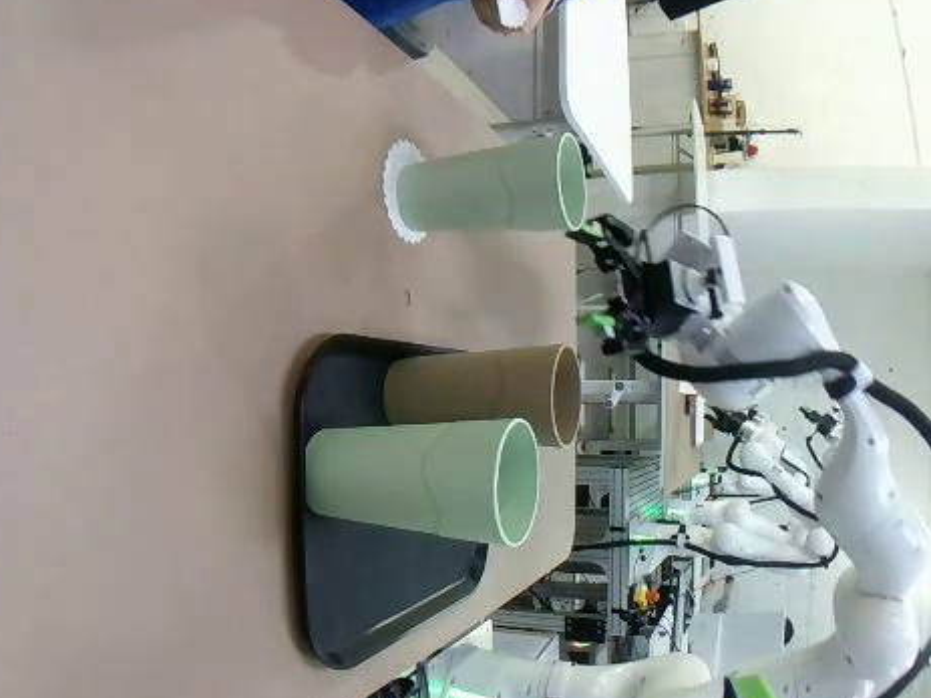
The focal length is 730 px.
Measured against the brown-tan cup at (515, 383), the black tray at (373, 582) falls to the left in the image.
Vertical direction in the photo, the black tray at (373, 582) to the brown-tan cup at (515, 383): up.
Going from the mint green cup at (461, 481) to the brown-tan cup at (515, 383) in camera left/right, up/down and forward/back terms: 2.7 centimeters to the right, 6.8 centimeters up and 12.8 centimeters forward.
